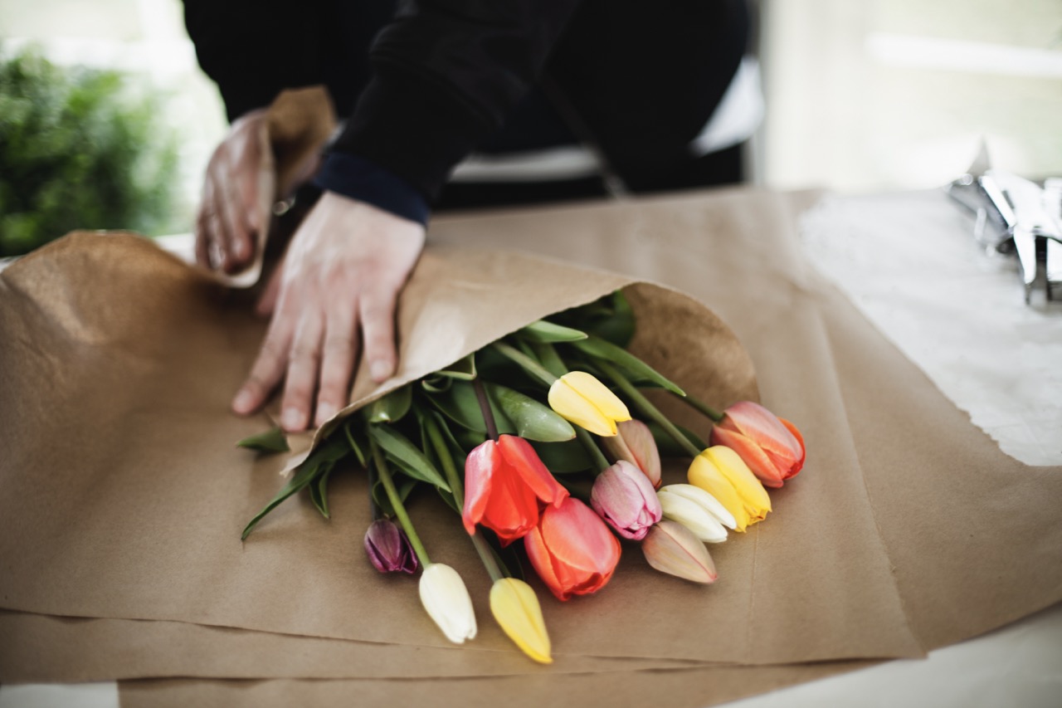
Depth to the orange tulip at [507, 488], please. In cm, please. 43.7
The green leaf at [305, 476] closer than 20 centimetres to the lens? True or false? false
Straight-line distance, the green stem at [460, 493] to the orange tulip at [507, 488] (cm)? 6.2
